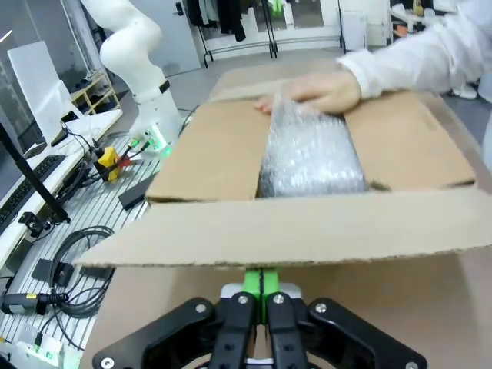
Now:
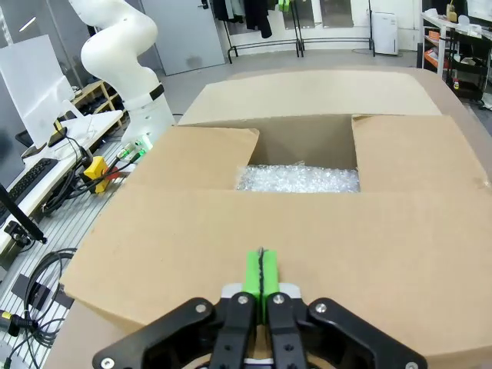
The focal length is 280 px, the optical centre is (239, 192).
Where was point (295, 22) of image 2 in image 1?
[268, 24]
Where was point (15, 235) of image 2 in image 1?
[32, 224]
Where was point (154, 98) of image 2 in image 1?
[162, 92]
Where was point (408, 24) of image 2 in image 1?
[377, 20]
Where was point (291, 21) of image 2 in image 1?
[264, 24]
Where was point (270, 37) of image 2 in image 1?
[244, 40]
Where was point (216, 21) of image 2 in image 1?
[191, 26]
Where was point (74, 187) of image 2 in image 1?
[87, 176]
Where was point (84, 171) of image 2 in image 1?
[99, 160]
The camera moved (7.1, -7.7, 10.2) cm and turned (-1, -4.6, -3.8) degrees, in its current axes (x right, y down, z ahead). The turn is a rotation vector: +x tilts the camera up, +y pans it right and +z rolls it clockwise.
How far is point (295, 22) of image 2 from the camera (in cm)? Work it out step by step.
In image 1: (268, 24)
Lens distortion: too large to triangulate
Depth ≈ 306.1 cm
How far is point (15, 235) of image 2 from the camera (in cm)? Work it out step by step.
In image 1: (32, 224)
Lens distortion: too large to triangulate
Depth ≈ 59.7 cm
